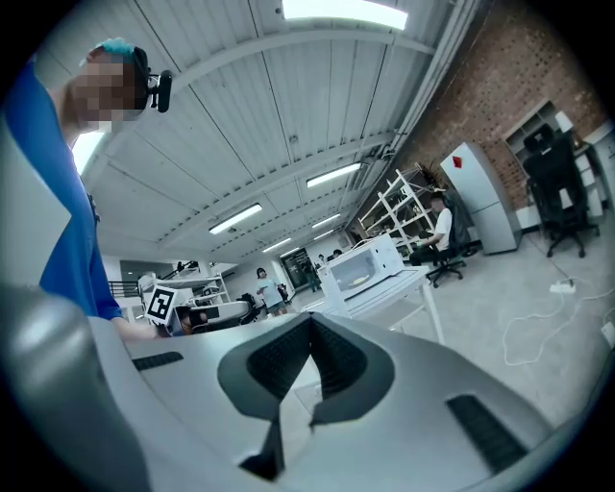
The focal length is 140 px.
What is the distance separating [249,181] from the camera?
2365 millimetres

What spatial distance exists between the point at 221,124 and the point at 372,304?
2.181 metres

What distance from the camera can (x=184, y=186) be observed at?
1724 mm

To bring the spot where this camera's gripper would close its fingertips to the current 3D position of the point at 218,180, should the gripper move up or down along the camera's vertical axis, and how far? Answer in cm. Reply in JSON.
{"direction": "up", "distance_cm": 105.7}

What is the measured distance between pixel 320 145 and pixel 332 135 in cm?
28.2

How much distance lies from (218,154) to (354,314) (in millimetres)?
2297

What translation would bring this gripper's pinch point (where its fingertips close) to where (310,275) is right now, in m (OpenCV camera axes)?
(0.102, 0.971, 4.419)

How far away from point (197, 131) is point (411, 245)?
425.3 cm

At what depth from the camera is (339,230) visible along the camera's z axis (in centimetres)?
479.4

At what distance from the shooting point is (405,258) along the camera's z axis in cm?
339.2

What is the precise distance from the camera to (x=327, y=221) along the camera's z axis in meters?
4.708

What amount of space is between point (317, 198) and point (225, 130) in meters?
3.160

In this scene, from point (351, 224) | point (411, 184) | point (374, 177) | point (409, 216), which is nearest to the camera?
point (411, 184)

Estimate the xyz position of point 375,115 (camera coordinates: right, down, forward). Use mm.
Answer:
(1184, -2237, 1929)

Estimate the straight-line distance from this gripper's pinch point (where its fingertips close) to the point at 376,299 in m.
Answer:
0.667

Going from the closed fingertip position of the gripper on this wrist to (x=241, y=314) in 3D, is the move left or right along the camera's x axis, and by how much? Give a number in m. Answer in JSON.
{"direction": "left", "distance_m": 0.115}

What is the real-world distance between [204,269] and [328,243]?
3916 millimetres

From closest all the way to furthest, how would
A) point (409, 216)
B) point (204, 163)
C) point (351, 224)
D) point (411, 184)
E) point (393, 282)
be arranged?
point (393, 282), point (204, 163), point (411, 184), point (409, 216), point (351, 224)

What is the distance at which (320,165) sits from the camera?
2810mm

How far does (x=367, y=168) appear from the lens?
312.0 centimetres

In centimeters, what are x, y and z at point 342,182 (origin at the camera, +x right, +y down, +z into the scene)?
(98.6, -173.1, 389.2)

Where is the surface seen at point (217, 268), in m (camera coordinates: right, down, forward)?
(-3.132, 0.891, 4.542)

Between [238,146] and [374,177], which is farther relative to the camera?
[374,177]

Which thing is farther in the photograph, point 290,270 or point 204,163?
point 290,270

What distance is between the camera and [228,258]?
14.300ft

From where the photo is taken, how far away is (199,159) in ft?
4.933

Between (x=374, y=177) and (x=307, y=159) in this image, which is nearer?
(x=307, y=159)
